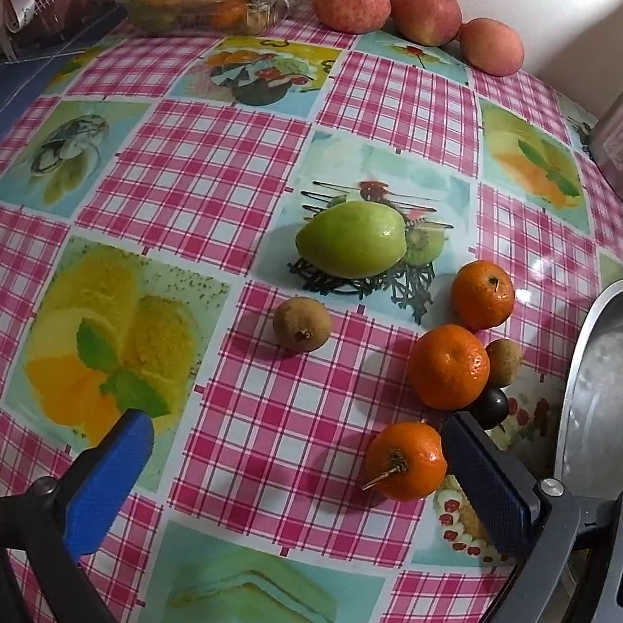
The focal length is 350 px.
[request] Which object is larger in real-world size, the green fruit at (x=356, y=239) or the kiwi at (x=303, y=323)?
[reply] green fruit
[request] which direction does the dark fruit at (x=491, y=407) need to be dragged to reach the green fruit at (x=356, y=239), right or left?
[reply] left
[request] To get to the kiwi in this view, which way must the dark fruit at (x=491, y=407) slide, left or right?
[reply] left
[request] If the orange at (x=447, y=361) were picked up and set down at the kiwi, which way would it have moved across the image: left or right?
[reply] left
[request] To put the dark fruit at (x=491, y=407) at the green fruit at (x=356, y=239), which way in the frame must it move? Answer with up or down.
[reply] up
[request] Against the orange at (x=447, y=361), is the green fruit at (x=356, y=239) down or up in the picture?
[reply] up
